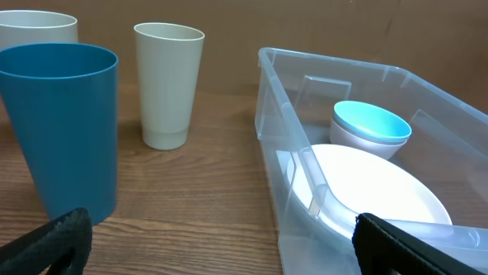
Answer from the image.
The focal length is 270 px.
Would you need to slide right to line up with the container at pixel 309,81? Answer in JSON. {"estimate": true}
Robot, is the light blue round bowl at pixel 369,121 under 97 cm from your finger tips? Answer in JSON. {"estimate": true}
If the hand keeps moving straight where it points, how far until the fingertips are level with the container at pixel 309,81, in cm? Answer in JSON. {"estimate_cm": 41}
